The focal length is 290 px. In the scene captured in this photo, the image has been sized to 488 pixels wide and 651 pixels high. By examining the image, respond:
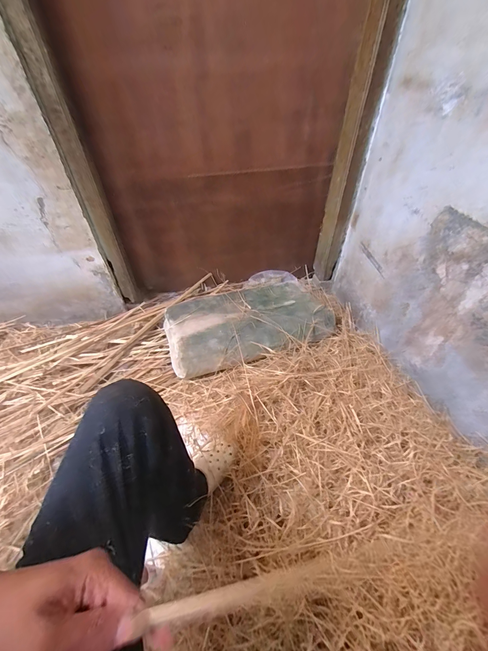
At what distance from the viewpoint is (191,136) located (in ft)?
3.14

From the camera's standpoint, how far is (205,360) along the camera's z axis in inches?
37.78

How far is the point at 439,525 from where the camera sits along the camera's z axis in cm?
50.7

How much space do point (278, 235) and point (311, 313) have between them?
38.9 cm

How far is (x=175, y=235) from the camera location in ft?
3.96

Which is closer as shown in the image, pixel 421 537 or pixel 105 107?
pixel 421 537

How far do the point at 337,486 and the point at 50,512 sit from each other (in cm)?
58.8

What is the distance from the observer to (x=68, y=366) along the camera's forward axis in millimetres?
1017

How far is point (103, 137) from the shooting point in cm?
91.9

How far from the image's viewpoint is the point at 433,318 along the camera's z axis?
0.74m

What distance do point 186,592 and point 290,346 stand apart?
699 millimetres

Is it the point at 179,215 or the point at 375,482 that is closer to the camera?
the point at 375,482

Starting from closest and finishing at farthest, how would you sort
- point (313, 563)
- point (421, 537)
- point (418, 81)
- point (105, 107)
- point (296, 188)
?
point (421, 537) < point (313, 563) < point (418, 81) < point (105, 107) < point (296, 188)

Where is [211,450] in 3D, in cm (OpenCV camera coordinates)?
(-9.0, 34.8, 80.7)

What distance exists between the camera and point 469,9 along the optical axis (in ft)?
1.84

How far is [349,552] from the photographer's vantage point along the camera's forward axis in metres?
0.55

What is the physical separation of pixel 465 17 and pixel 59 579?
104.6cm

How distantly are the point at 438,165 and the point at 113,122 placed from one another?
92.9 cm

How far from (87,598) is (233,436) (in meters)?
0.61

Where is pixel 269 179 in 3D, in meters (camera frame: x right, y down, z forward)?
(0.094, -0.535, 1.056)

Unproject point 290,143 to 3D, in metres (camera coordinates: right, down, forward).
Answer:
(0.158, -0.613, 0.971)

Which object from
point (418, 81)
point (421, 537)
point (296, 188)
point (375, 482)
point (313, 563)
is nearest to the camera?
point (421, 537)
